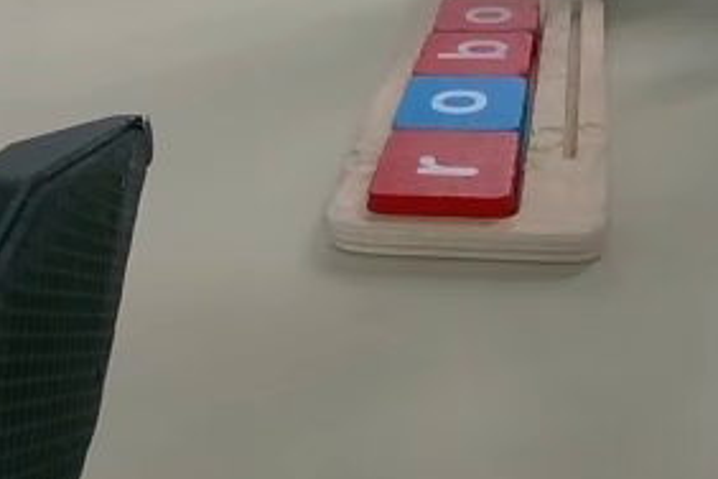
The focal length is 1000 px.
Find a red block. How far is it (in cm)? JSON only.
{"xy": [431, 171], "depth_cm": 22.0}
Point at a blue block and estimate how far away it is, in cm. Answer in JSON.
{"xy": [444, 103], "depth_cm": 25.1}
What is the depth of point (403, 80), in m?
0.280
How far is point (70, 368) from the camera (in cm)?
7.8
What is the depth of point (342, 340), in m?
0.193
